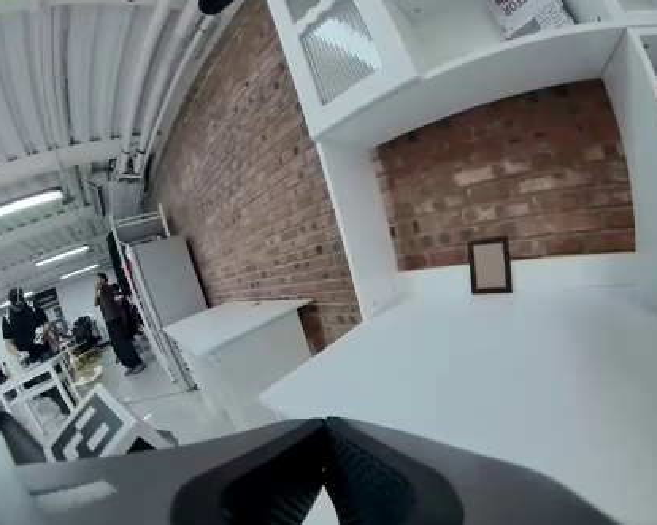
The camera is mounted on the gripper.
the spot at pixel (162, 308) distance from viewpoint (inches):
72.5
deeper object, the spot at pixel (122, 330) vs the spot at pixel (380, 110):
spot at pixel (122, 330)
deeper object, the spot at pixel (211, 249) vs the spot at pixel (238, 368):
spot at pixel (211, 249)
